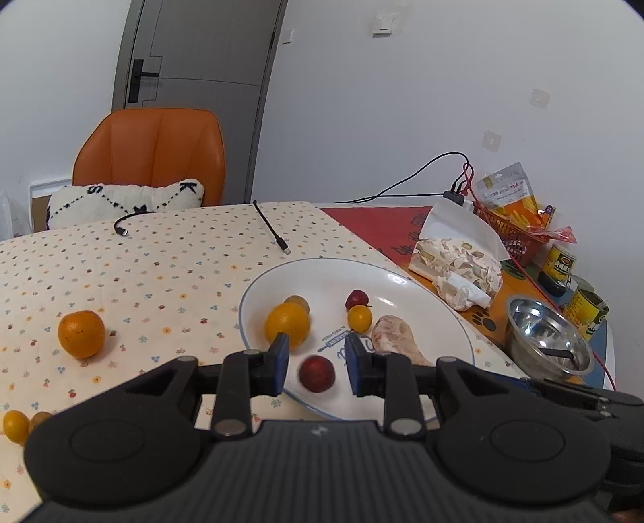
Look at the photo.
[request] Depth of the shiny steel bowl located at (535, 318) from the viewer? Roughly is fine.
[reply] 32 cm from the camera.
[request] The shiny steel bowl located at (535, 318) is how far from the dotted tablecloth located at (161, 262)? Roughly is fine.
[reply] Straight line: 49 cm.
[request] If I'm looking through this camera, how far away is the dotted tablecloth located at (161, 262)? Roughly is fine.
[reply] I'd say 32 cm.
[request] For the log: distance between the orange chair located at (151, 157) and pixel (392, 280)? Roughly is fine.
[reply] Somewhere around 78 cm.
[request] Range to the orange chair located at (151, 157)? Roughly is fine.
[reply] I'd estimate 74 cm.
[request] Give me the range from the camera to pixel (321, 33). Roughly is fine.
[reply] Close to 111 cm.
[request] Pixel (184, 63) or pixel (392, 280): which one is farther away from the camera?
[reply] Farther: pixel (184, 63)
